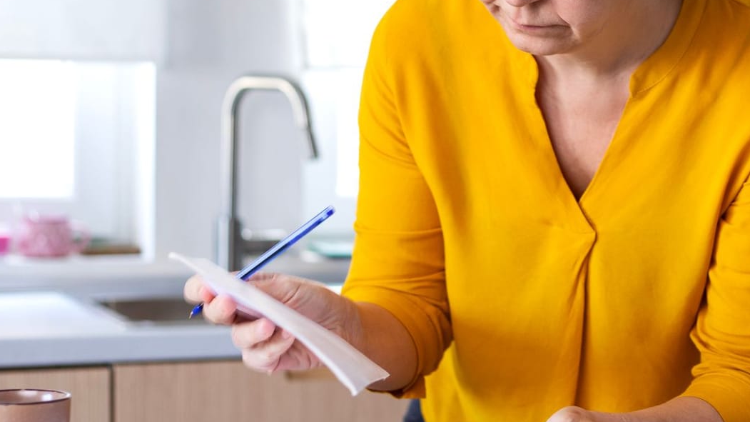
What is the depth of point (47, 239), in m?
2.709
